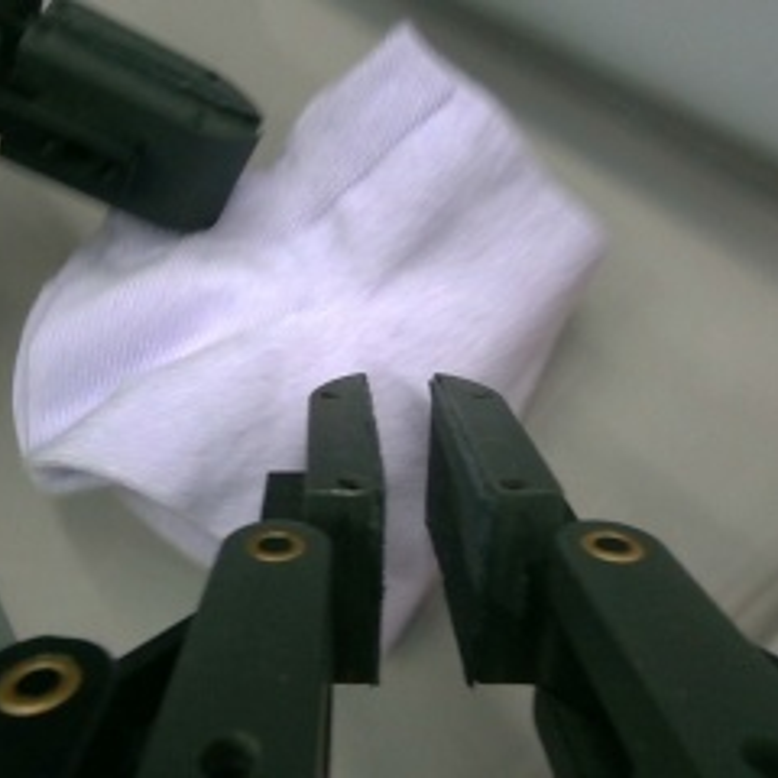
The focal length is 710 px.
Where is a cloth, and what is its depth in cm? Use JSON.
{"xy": [390, 264], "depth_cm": 10.4}
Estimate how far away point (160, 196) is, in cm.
10.8
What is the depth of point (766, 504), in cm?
11.8
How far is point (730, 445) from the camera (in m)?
0.124
